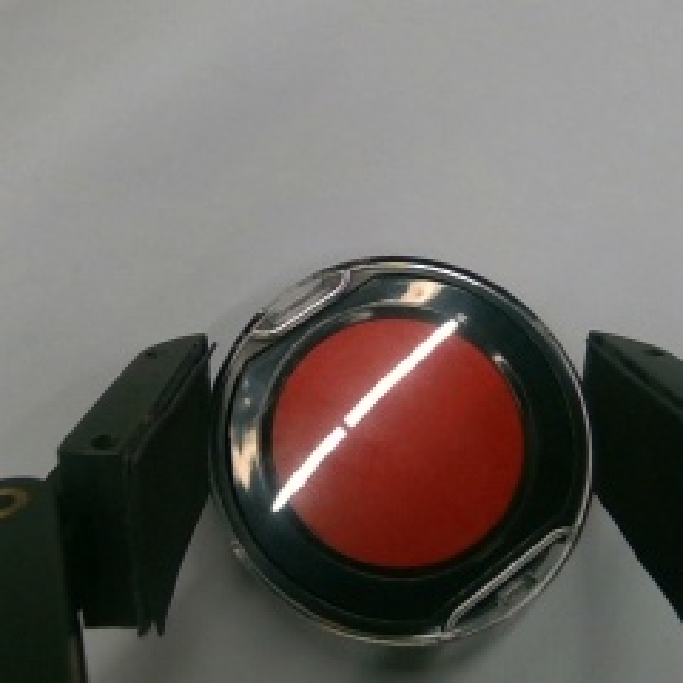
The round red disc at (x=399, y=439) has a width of 0.033 m.
